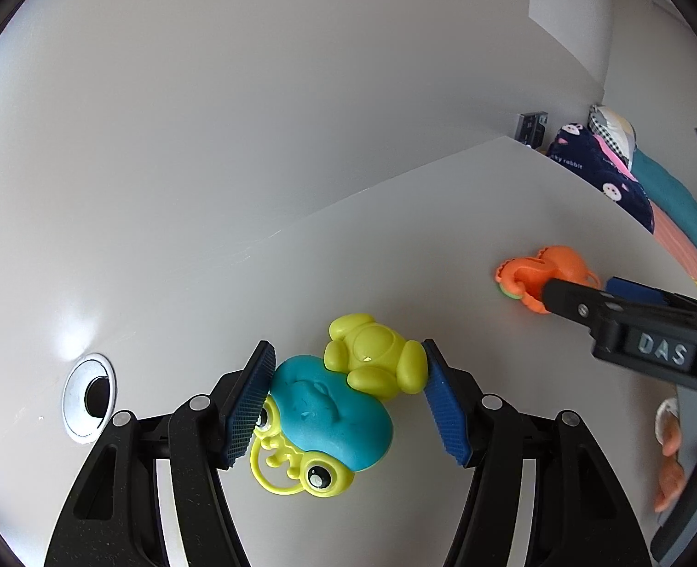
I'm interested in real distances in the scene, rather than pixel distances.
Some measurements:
Question: How distant is the spot at pixel (243, 334) from the spot at pixel (385, 496)? Tell me briefly.
Answer: Roughly 113 millimeters in a straight line.

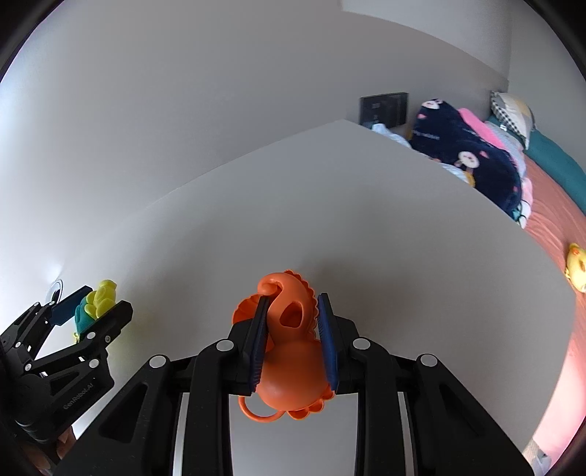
Question: How distant is the spot at pixel (255, 110) from the spot at pixel (415, 332)? Tell me briefly.
Answer: Roughly 322 millimeters in a straight line.

